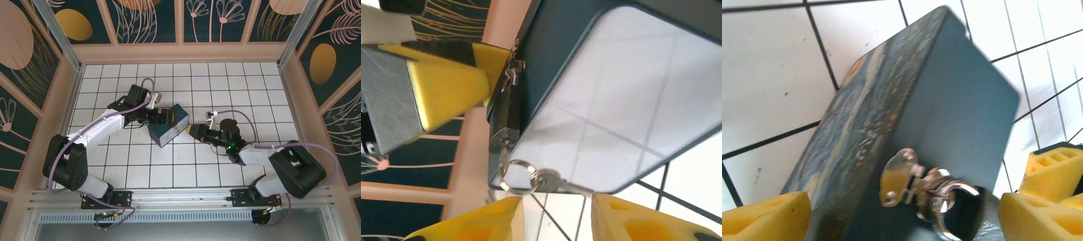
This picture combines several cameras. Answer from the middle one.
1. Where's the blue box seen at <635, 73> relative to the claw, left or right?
right
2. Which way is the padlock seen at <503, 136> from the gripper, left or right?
left
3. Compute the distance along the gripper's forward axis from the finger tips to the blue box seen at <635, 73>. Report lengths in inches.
around 1.7 in
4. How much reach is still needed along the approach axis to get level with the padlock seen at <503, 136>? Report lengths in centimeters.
around 4.3 cm
